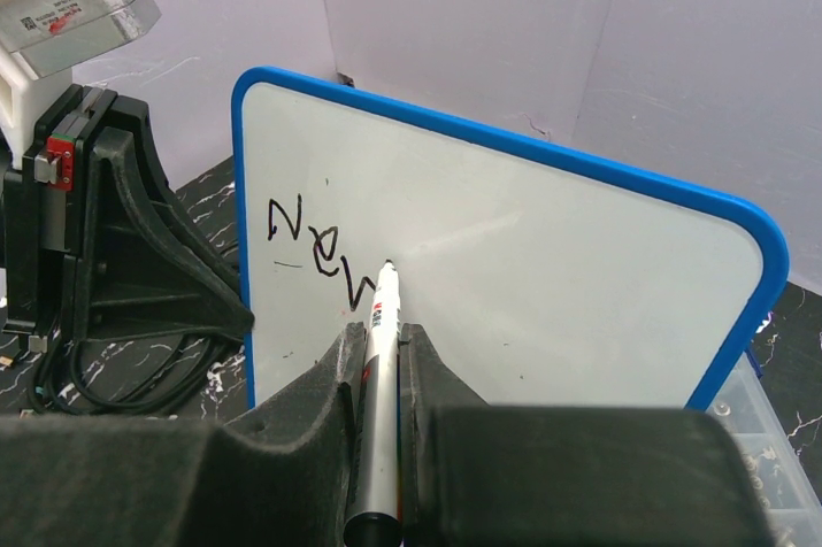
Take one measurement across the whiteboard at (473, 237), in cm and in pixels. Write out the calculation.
Real size ≈ 21.3 cm
Endpoints: (240, 235), (783, 241)
Size in the image = √((783 − 240)² + (241 − 235)²) = 543 px
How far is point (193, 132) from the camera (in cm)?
64.0
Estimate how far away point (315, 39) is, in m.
0.737
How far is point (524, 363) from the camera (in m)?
0.188
